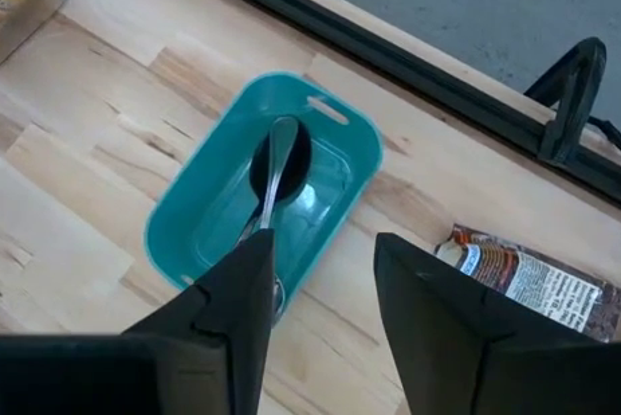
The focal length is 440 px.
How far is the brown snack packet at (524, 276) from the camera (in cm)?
29.5
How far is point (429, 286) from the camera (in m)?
0.074
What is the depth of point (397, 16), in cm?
130.3
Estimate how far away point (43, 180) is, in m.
0.353
